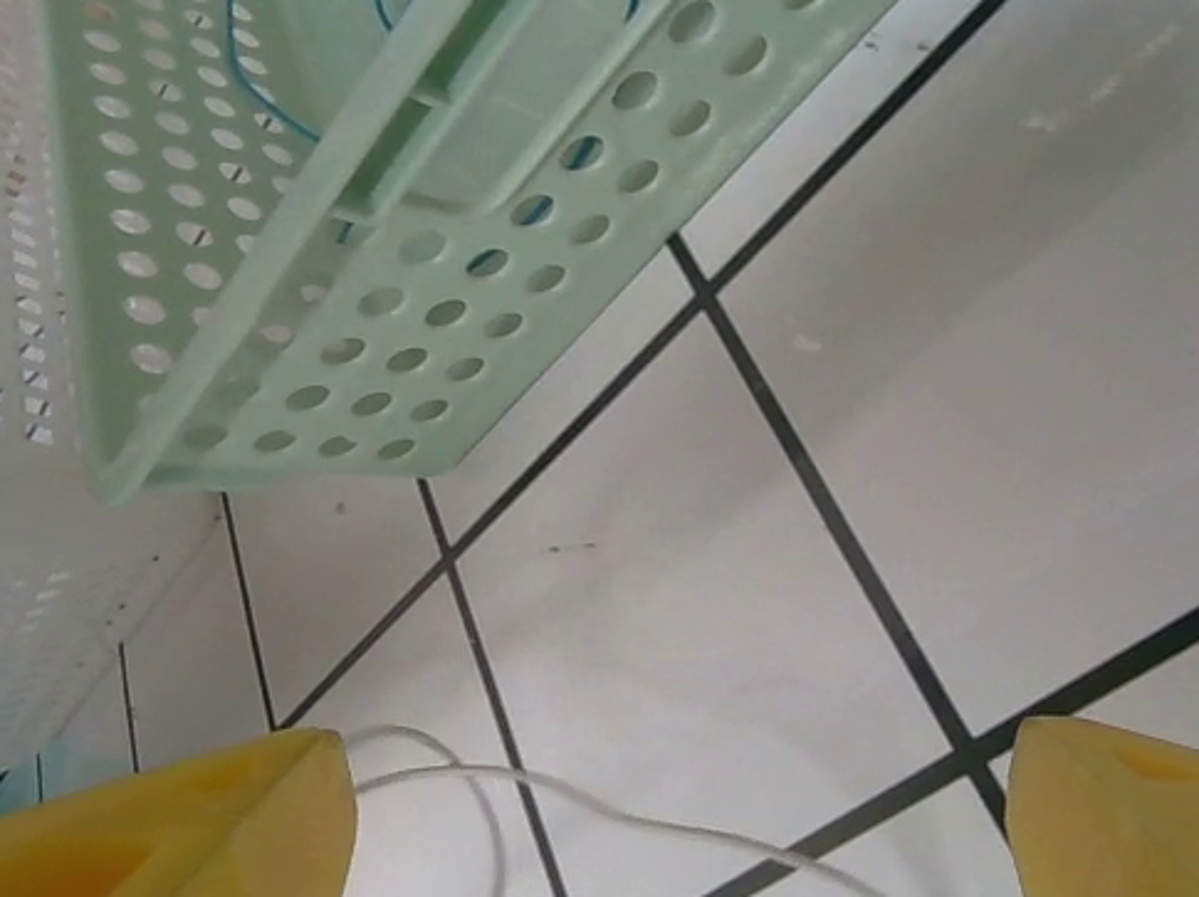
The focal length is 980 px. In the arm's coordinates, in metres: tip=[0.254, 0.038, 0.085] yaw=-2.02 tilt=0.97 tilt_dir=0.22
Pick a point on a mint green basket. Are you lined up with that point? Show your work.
Mint green basket: pixel (258, 290)
Where the gripper would land, going straight down: (1021, 721)
Gap right in the image ≈ -0.081 m
Gap up in the image ≈ 0.069 m
Image right, in the arm's axes = (cos(yaw), sin(yaw)) = (cos(-2.02), sin(-2.02)) = (-0.434, -0.901)
Image up, in the arm's axes = (-sin(yaw), cos(yaw)) = (0.901, -0.434)
Move = gap right × image right + gap up × image up = -0.081 × (-0.434, -0.901) + 0.069 × (0.901, -0.434) = (0.097, 0.043) m
Target = tip + move = (0.254, 0.038) + (0.097, 0.043) = (0.351, 0.081) m
Length of the move = √(0.097² + 0.043²) = 0.106 m
Lined up (within 0.02 m)? 0.106 ≥ 0.02, so no
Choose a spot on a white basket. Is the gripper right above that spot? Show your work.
White basket: pixel (6, 586)
Where the gripper would land, going straight down: (1021, 721)
Gap right in the image ≈ -0.275 m
Gap up in the image ≈ 0.034 m
Image right, in the arm's axes = (cos(yaw), sin(yaw)) = (cos(-2.02), sin(-2.02)) = (-0.434, -0.901)
Image up, in the arm's axes = (-sin(yaw), cos(yaw)) = (0.901, -0.434)
Move = gap right × image right + gap up × image up = -0.275 × (-0.434, -0.901) + 0.034 × (0.901, -0.434) = (0.150, 0.233) m
Target = tip + move = (0.254, 0.038) + (0.150, 0.233) = (0.404, 0.271) m
Length of the move = √(0.150² + 0.233²) = 0.277 m
Lined up (within 0.02 m)? 0.277 ≥ 0.02, so no
